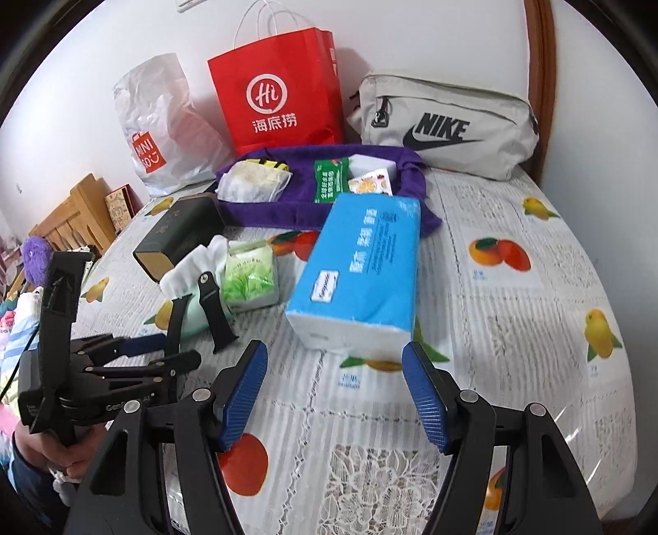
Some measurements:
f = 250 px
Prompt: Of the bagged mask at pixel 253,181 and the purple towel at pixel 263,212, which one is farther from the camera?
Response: The bagged mask.

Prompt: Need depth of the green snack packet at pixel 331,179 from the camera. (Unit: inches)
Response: Approximately 13.8 inches.

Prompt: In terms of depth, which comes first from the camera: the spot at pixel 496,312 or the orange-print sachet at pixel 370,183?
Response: The spot at pixel 496,312 is closer to the camera.

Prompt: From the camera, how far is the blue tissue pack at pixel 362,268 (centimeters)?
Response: Somewhere near 18.2 centimeters.

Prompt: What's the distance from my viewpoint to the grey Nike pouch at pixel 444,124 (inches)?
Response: Maybe 13.3 inches.

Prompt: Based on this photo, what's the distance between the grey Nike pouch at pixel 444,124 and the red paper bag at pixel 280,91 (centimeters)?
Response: Roughly 29.8 centimeters in a straight line.

